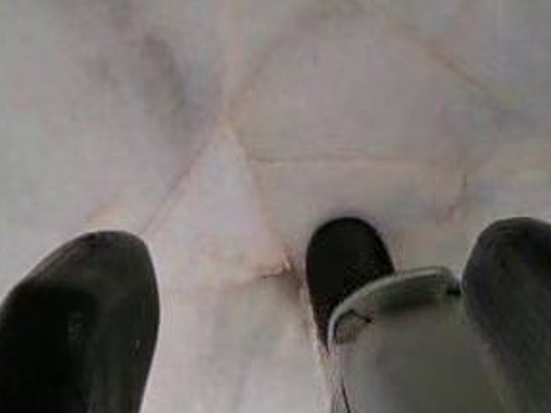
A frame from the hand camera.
lens-to-point at (x=390, y=296) distance: 13.4 inches.
the floor @ (x=20, y=27) distance from lens: 25.6 inches.
closer one (the point at (x=398, y=287), the point at (x=143, y=12)): The point at (x=398, y=287).
range to the point at (x=231, y=266): 25.6 inches.
Euclidean the floor @ (x=20, y=27)–the point at (x=231, y=266): 10.5 inches.
